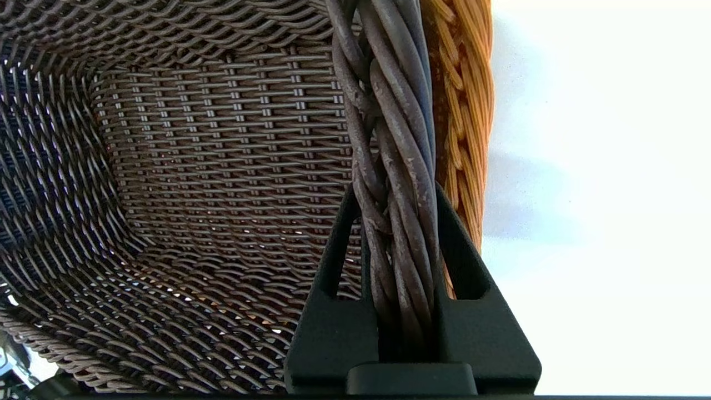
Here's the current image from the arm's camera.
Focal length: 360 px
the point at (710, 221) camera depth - 0.218 m
